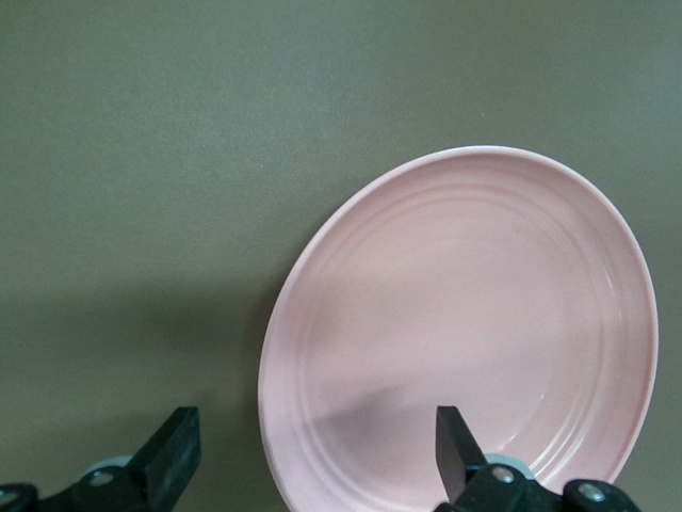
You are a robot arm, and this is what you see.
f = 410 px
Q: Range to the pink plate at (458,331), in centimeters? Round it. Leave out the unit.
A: 20
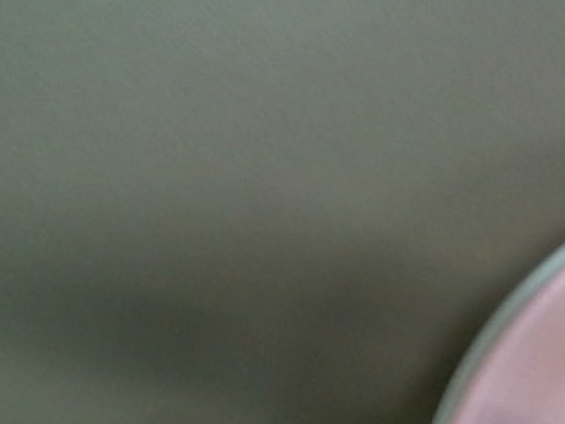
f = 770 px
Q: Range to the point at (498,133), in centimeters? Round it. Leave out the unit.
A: 21
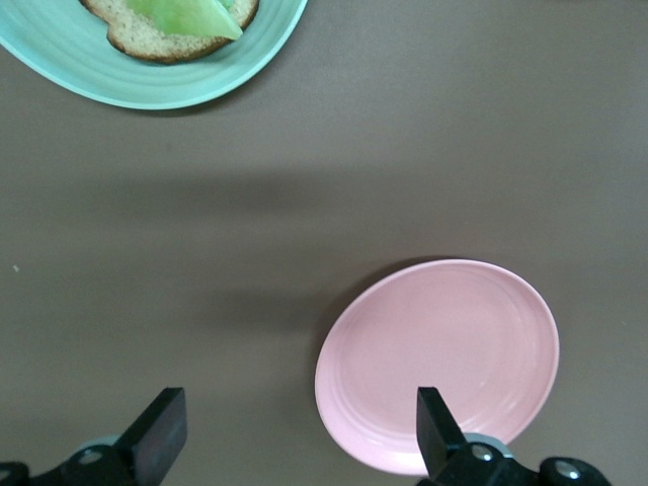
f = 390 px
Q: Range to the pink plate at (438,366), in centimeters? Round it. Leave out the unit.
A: 33
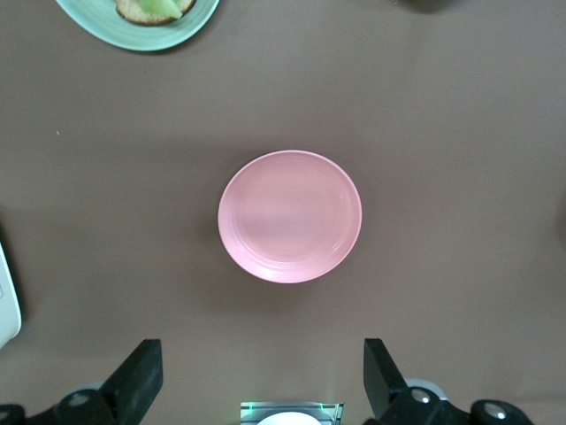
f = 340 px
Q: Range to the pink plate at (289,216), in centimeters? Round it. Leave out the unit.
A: 50
